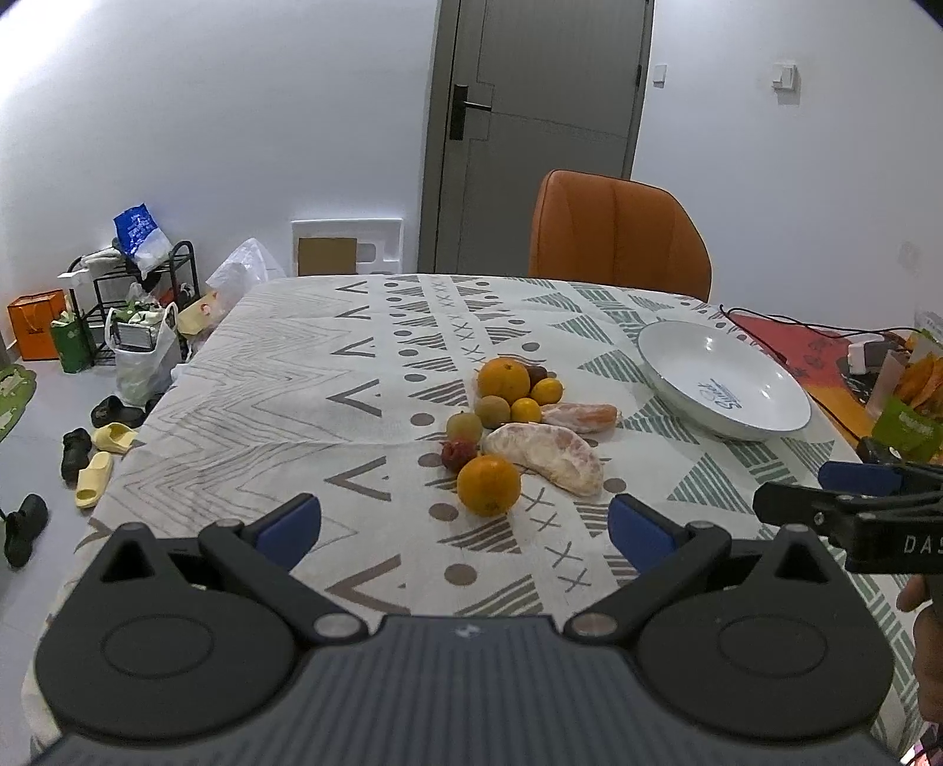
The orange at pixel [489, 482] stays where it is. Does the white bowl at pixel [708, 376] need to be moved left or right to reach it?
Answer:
Left.
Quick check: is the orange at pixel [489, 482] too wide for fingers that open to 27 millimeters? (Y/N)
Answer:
Y.
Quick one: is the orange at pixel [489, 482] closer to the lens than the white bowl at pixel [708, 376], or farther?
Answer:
Closer.
